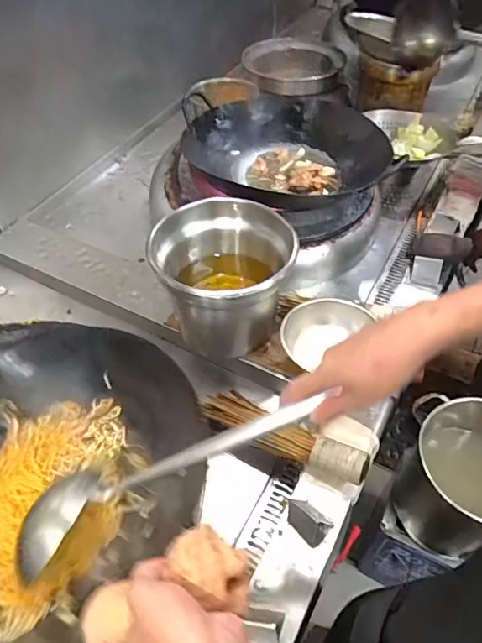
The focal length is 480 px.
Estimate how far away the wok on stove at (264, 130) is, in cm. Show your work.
Endpoints: (180, 146), (393, 162)
Real size ≈ 47.1 cm
Size in pixels = √((393 - 180)² + (162 - 146)²) = 214 px
Depth = focal length × real size / size in pixels = 480 × 47.1 / 214 = 105.6 cm
